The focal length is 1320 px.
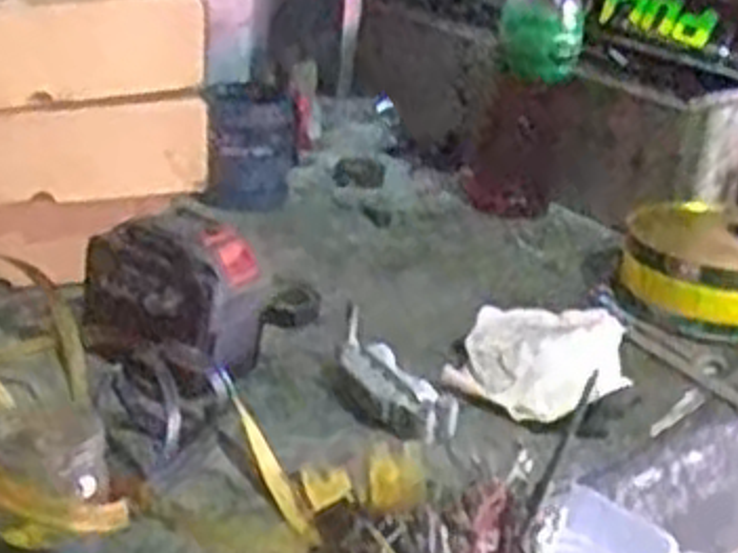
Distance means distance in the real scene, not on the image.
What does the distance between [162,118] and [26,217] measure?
0.427 ft

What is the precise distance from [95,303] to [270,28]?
686mm

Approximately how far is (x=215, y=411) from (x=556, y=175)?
58.5cm

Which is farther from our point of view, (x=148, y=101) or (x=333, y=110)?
(x=333, y=110)

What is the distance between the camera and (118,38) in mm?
973

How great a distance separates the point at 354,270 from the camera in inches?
44.13

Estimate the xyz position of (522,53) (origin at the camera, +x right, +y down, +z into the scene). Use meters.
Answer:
(0.148, -0.215, 1.269)

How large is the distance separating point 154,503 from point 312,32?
0.93 metres

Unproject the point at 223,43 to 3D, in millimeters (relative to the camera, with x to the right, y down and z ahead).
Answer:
(-153, -246, 1389)

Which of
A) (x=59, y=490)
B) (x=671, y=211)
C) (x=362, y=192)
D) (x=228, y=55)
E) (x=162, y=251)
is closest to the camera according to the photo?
(x=59, y=490)

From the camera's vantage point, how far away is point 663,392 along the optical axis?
3.191 feet

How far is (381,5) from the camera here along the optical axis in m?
1.62

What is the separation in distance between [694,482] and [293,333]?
31.7 centimetres

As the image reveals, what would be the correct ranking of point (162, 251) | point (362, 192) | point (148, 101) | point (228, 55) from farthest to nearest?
point (228, 55) → point (362, 192) → point (148, 101) → point (162, 251)

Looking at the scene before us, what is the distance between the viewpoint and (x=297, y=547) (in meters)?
0.73

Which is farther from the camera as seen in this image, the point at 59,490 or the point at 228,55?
the point at 228,55

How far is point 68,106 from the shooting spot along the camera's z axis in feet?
3.25

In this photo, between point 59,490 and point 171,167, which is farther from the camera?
point 171,167

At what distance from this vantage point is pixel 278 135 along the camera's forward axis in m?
1.25

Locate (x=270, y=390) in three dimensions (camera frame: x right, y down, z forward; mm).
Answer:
(-73, 83, 974)

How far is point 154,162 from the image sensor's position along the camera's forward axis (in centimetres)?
105.3

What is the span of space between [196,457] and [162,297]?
119 millimetres

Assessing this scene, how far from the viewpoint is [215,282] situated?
89.1cm
